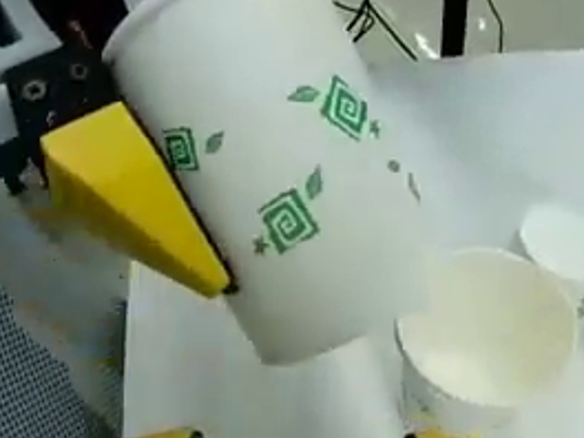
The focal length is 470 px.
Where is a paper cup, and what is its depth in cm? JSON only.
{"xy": [275, 158], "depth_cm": 8.7}
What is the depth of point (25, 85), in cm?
8.7
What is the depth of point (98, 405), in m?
0.27
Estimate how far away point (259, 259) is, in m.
0.09
